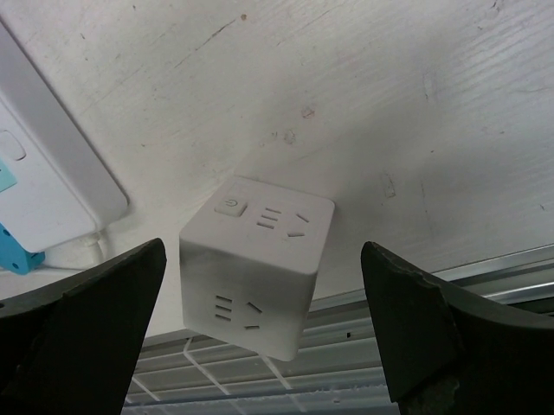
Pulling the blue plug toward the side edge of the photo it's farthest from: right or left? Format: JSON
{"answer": "right"}
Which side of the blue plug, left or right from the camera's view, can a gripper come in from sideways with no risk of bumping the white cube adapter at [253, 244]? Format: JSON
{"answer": "left"}
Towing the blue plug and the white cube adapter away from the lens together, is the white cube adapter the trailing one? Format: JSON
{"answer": "yes"}
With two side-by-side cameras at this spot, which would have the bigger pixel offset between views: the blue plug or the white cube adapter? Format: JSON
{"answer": "the white cube adapter"}
